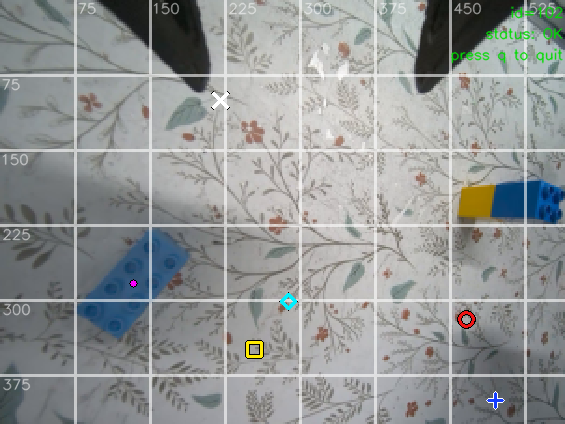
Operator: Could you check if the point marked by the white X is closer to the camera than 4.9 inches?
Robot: nope
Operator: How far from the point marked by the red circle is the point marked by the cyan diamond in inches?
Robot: approximately 8.8 inches
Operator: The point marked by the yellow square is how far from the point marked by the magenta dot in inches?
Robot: approximately 4.2 inches
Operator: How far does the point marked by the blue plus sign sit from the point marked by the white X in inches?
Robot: approximately 17.8 inches
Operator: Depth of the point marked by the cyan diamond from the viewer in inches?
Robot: approximately 8.6 inches
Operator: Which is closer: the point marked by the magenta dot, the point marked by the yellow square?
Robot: the point marked by the magenta dot
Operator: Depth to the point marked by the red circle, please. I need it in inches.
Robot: approximately 10.4 inches
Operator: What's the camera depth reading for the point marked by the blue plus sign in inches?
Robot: approximately 10.9 inches
